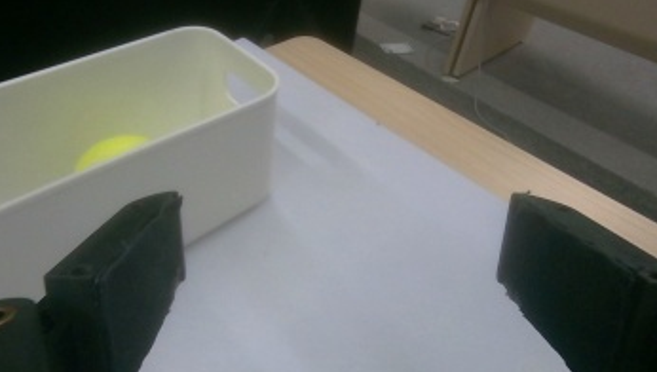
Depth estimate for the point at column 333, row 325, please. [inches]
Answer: I'd estimate 9.4 inches.
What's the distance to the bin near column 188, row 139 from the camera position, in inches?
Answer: Approximately 8.1 inches.
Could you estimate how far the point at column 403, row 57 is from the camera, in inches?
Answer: Approximately 70.6 inches.
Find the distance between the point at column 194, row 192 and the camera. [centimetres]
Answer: Looks like 23.2 centimetres.
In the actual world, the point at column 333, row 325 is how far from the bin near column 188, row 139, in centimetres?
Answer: 13.1 centimetres or so.
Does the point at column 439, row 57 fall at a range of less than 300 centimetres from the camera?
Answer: Yes.
